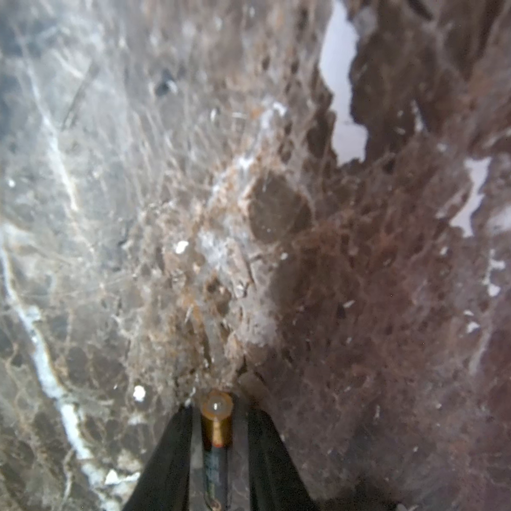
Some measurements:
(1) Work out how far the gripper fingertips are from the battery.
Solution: approx. 0.9 cm
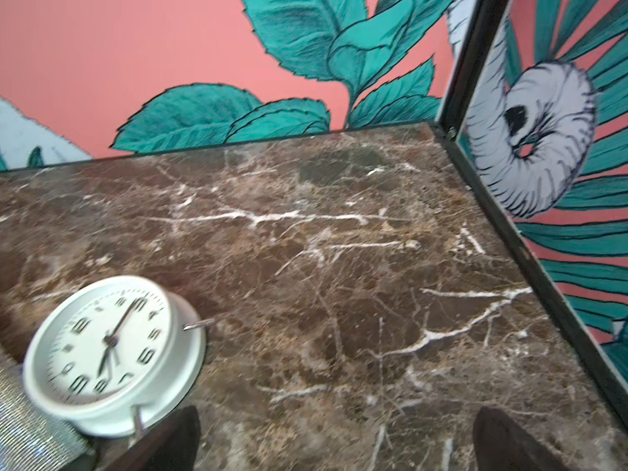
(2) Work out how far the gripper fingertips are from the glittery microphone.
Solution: approx. 23.0 cm
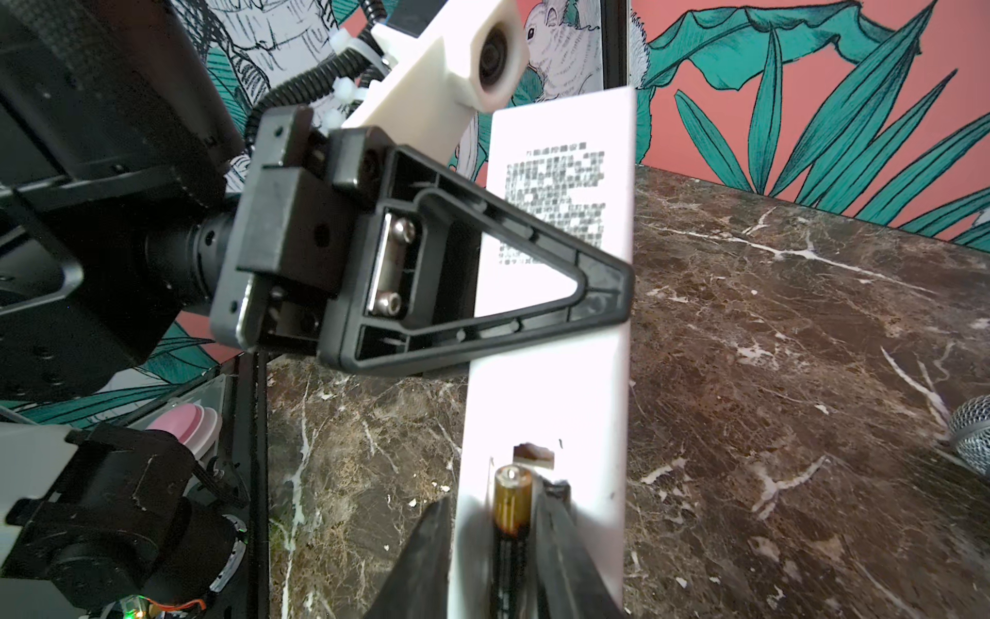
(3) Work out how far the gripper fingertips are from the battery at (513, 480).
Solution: approx. 1.3 cm
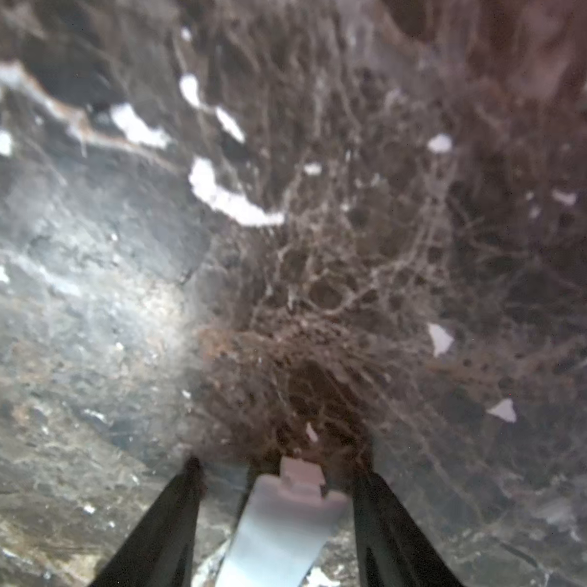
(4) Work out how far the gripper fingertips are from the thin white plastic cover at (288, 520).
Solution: approx. 1.0 cm
